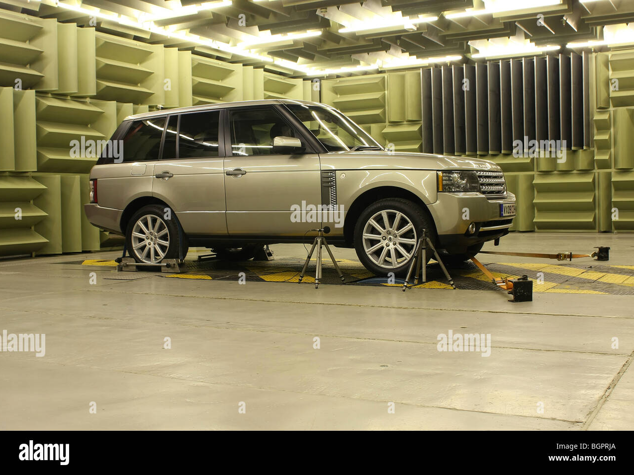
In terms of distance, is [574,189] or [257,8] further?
[574,189]

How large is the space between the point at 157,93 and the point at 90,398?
376 inches

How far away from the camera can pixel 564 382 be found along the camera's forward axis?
2586 mm

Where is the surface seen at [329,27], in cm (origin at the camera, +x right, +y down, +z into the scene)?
(23, -376, 1184)

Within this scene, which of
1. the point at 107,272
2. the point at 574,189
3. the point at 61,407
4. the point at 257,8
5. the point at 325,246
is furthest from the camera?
the point at 574,189

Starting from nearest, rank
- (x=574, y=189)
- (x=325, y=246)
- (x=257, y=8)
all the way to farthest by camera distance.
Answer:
(x=325, y=246)
(x=257, y=8)
(x=574, y=189)

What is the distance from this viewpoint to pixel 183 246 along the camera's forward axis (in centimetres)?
692

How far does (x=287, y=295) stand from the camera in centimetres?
522

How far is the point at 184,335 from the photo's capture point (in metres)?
3.69

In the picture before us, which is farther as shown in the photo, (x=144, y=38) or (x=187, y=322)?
(x=144, y=38)

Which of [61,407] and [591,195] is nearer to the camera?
[61,407]

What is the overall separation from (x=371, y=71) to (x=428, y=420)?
14740mm

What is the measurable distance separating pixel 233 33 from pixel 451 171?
7.91 metres

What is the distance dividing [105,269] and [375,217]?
3395 millimetres

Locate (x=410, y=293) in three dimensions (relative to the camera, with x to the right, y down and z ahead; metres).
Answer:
(0.74, 0.44, 5.20)

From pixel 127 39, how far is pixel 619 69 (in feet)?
29.4

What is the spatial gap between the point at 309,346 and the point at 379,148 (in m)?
3.59

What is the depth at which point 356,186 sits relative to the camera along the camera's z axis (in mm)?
5902

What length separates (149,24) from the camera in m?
11.3

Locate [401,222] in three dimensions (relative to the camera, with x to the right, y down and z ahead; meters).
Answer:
(0.73, -0.13, 5.76)

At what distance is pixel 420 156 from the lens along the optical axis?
19.1ft

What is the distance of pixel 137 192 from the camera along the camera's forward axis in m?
7.02

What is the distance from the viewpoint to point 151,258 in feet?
23.2
